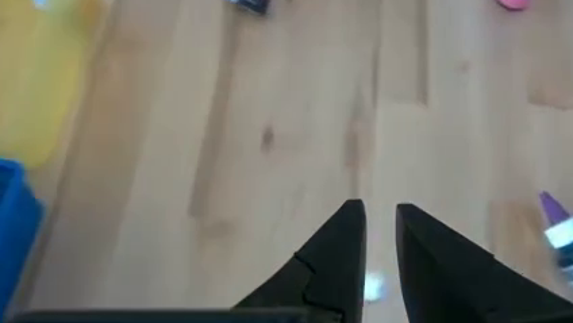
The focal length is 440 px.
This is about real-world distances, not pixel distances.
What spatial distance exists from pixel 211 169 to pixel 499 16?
0.295 m

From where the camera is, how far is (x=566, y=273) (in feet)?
0.955

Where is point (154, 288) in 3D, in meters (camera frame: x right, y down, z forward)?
(-0.087, 0.085, 0.310)

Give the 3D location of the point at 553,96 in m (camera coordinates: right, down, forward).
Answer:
(0.233, -0.056, 0.353)

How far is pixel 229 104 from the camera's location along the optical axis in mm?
359

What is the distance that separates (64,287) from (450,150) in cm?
29.4

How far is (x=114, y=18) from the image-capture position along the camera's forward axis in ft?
1.285

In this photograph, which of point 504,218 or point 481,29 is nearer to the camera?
point 504,218

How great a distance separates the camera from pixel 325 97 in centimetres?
35.9

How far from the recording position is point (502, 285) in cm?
6.2

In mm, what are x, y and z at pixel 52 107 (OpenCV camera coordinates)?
(-166, -39, 332)

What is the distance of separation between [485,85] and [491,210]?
111 mm

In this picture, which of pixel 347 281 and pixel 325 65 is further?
pixel 325 65

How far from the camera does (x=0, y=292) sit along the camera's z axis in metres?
0.286

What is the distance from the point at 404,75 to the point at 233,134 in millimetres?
153

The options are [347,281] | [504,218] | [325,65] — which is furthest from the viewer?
[325,65]

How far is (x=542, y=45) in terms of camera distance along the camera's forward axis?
0.372 meters

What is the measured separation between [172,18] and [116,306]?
0.236m

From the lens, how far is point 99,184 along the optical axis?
338mm

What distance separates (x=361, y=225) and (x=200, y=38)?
32.7cm

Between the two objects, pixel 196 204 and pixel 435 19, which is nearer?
pixel 196 204

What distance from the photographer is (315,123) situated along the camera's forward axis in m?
0.351

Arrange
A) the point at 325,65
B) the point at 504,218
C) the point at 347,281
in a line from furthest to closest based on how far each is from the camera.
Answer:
the point at 325,65
the point at 504,218
the point at 347,281
